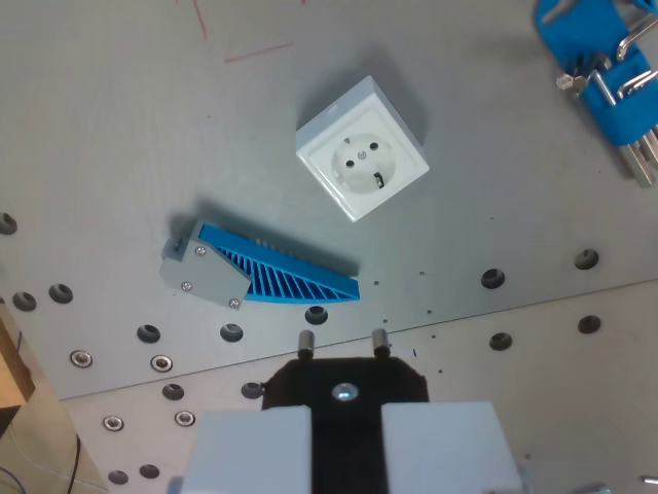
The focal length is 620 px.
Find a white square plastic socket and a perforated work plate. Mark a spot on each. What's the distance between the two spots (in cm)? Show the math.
White square plastic socket: at (360, 149), depth ≈ 39.4 cm
Perforated work plate: at (136, 136), depth ≈ 42.1 cm
Gap in the image plane ≈ 15.0 cm
Depth gap = 42.1 - 39.4 = 2.7 cm
Distance = sqrt(gap in the image plane^2 + depth gap^2) = sqrt(15.0^2 + 2.7^2) = 15.2 cm
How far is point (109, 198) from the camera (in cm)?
44.1
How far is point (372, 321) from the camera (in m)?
0.496
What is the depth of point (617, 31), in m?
0.390
